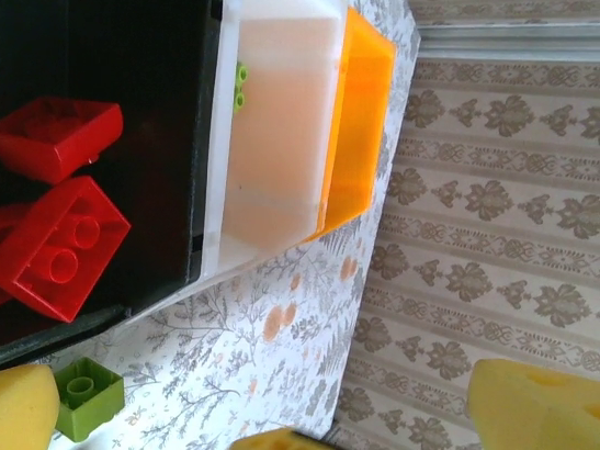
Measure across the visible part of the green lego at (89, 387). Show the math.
Physical size ≈ 3.9 cm
Edge pixels: (89, 359), (90, 431)
Size in pixels = √((90 − 89)² + (431 − 359)²) = 72 px
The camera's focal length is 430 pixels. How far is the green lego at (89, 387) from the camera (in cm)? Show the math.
Depth = focal length × physical size / size in pixels = 430 × 3.9 / 72 = 23.3 cm
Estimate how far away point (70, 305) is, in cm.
16.2
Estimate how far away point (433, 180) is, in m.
0.751
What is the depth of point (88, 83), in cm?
18.6
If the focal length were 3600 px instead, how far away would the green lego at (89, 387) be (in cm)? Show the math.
Depth = focal length × physical size / size in pixels = 3600 × 3.9 / 72 = 195.0 cm
